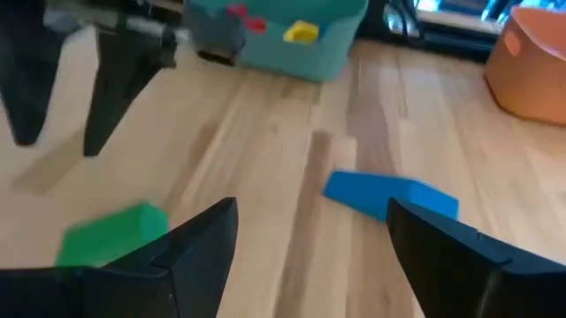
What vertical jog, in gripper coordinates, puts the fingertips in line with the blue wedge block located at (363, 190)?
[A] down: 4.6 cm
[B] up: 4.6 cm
A
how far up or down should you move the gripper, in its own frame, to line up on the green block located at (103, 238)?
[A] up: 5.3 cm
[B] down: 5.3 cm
B
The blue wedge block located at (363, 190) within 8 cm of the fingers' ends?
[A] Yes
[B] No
B
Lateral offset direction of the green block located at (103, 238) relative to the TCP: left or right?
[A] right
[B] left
B
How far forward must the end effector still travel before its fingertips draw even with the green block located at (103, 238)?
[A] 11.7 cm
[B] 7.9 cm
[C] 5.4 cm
C
